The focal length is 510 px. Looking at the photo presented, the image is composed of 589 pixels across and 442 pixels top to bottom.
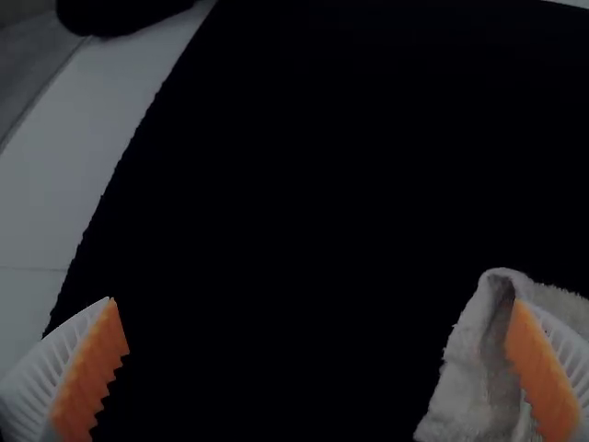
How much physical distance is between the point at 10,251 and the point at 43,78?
2.53 m

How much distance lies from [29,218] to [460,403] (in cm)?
39.7

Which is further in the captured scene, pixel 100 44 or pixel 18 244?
pixel 100 44

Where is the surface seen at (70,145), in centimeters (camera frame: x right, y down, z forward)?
(-26.7, -9.0, 47.3)

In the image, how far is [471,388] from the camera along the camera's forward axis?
0.20m

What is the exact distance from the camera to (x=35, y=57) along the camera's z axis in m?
2.62

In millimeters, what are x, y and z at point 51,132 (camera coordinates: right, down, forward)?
(-313, -113, 499)

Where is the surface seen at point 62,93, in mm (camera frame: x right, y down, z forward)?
(-341, -180, 563)

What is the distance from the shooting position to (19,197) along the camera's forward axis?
42.3 centimetres

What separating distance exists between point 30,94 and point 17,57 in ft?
2.68

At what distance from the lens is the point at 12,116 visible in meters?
2.11

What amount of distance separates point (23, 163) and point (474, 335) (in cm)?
48.5

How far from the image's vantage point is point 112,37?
2.202ft

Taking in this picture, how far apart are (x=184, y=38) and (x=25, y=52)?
297.4 centimetres

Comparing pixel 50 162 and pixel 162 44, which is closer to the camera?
pixel 50 162

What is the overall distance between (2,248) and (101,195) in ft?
0.39

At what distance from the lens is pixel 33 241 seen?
0.38 m

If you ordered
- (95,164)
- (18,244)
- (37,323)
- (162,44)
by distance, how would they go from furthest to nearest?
(162,44) > (95,164) > (18,244) > (37,323)

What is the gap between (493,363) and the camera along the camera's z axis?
0.658ft

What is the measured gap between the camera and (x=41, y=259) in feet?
1.20

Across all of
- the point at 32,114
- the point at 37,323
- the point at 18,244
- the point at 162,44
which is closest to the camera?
the point at 37,323

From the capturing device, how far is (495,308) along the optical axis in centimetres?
20.6
